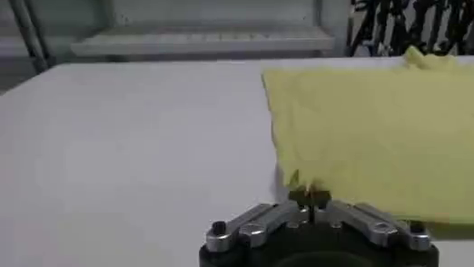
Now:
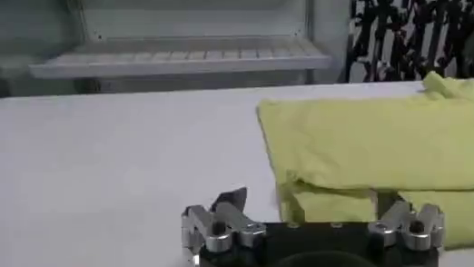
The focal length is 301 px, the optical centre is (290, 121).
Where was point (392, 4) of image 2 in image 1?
out of view
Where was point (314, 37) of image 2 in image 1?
[321, 21]
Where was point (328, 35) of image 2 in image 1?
[333, 20]
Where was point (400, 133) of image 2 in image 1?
[375, 94]
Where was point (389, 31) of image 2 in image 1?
[389, 15]
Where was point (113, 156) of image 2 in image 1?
[154, 103]
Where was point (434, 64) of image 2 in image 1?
[434, 47]
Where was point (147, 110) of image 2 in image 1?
[176, 75]
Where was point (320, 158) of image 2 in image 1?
[308, 107]
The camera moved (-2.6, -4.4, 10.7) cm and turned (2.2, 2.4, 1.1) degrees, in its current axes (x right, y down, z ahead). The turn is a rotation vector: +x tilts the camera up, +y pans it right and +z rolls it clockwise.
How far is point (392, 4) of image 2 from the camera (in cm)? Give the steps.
Match in image 1: out of view, so can't triangulate
Depth ~ 105.1 cm
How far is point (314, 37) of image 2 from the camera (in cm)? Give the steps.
Match in image 1: (321, 21)
Lens distortion: small
Without the rotation = (321, 21) rotated by (-2.2, -2.4, -1.1) degrees = (306, 34)
Disparity in x = 306 - 314 = -8 px, too small to triangulate
Depth ~ 118.3 cm
